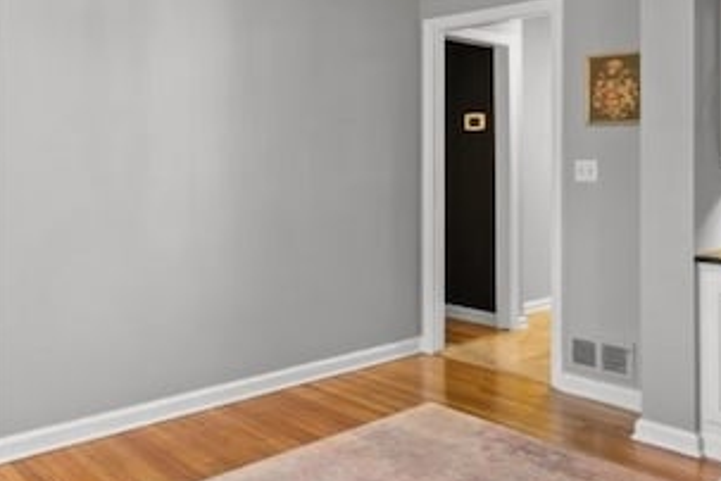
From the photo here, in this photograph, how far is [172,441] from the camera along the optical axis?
11.4ft

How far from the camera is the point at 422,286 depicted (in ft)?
16.9

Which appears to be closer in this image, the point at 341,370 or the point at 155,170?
the point at 155,170

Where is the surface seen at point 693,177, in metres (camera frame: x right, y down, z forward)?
(1.43, -0.30, 3.60)

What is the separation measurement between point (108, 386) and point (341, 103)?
2.11 metres

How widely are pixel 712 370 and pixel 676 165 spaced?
2.96 ft

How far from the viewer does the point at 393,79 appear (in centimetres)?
480

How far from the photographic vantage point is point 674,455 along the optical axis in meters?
3.74

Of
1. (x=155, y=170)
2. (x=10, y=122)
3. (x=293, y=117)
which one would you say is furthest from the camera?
(x=293, y=117)

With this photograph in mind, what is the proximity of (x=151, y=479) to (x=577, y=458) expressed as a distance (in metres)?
1.80

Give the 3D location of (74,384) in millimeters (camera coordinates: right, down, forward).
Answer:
(-1307, 659, 3336)

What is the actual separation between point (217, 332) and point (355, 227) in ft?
3.81

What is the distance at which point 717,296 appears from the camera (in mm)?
3651

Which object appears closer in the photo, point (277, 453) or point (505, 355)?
point (277, 453)

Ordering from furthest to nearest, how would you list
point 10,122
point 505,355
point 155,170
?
point 505,355
point 155,170
point 10,122

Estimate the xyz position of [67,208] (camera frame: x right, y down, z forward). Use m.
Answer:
(-1.32, -0.14, 3.21)

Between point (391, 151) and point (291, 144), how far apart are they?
852mm

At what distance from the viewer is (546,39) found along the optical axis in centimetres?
648

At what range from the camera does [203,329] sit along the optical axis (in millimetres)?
3876

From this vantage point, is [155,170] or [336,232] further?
[336,232]

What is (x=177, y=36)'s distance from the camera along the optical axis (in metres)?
3.55

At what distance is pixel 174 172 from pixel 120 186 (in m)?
0.32

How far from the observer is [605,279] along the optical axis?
173 inches
